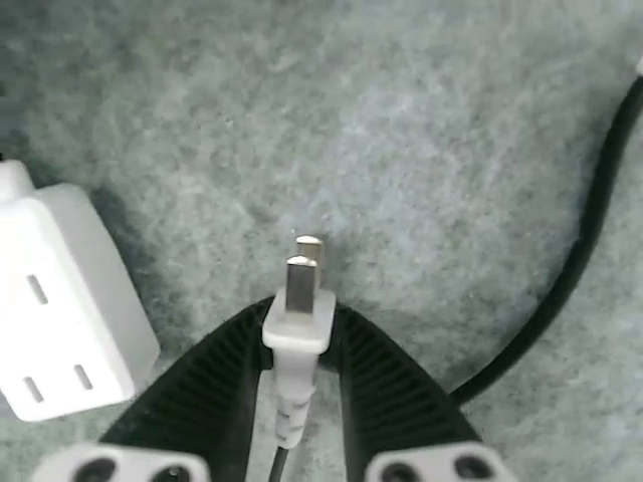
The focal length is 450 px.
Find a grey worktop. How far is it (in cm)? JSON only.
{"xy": [452, 121], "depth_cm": 10.1}
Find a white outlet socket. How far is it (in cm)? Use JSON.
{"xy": [62, 301], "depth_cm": 9.3}
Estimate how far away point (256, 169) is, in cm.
10.4
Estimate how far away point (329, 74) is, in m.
0.096
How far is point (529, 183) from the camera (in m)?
0.107
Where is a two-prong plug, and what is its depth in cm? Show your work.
Pixel: (301, 291)
Endpoints: (262, 335), (326, 347)
Size in the image = √((326 − 262)² + (347 − 335)²) = 65 px
Real size ≈ 1.5 cm
Distance from the camera = focal length × real size / size in the image = 450 × 1.5 / 65 = 10.4 cm
